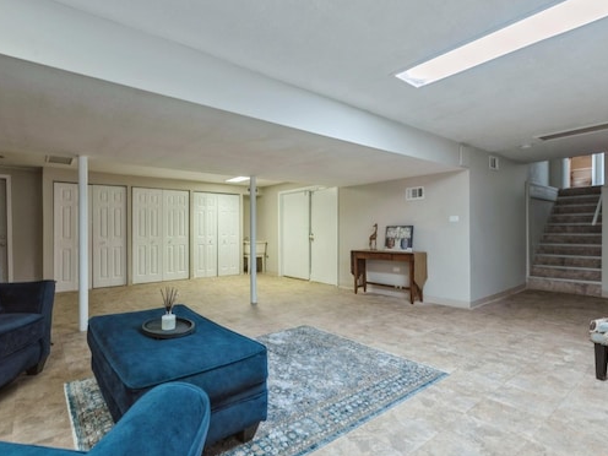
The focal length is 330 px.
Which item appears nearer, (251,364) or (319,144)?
(251,364)

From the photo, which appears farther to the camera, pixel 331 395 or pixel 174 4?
pixel 331 395

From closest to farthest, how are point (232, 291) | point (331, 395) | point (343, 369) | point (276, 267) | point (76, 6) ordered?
1. point (76, 6)
2. point (331, 395)
3. point (343, 369)
4. point (232, 291)
5. point (276, 267)

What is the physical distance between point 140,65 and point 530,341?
14.0ft

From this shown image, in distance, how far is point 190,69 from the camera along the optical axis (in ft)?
6.96

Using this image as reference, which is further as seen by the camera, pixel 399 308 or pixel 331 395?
pixel 399 308

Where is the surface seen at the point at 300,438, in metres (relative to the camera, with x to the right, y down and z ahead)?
(-0.02, 1.15, 1.86)

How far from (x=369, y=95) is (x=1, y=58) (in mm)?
2537

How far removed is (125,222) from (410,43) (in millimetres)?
6220

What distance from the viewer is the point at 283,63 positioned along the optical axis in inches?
91.7

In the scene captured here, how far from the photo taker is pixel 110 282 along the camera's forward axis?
20.7 feet

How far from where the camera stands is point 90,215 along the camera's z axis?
610 centimetres

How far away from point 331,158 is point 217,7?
8.13 feet

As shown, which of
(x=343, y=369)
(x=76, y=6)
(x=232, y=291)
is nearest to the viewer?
(x=76, y=6)

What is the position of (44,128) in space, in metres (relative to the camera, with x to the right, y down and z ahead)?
(-2.21, -0.85, 2.67)

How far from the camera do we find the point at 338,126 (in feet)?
10.2

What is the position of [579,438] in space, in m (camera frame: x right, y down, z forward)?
(1.50, 1.15, 1.98)

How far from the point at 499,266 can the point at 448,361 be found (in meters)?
3.40

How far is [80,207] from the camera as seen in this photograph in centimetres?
361

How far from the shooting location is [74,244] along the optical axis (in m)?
5.83

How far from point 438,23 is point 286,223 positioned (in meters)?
6.24

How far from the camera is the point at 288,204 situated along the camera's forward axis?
795cm

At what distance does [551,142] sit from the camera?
15.7ft
